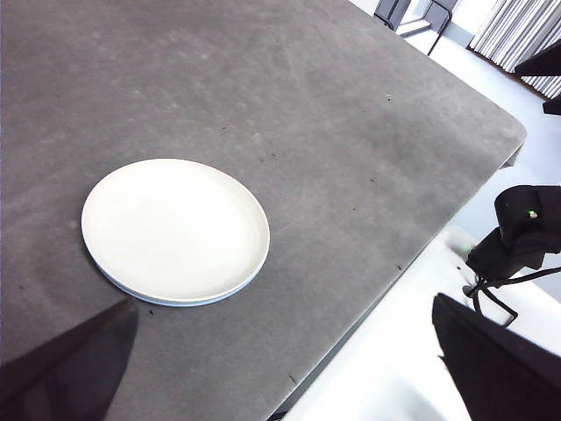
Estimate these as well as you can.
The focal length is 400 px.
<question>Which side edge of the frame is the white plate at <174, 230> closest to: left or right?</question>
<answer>Left</answer>
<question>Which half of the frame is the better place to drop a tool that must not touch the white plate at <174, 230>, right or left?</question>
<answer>Right</answer>
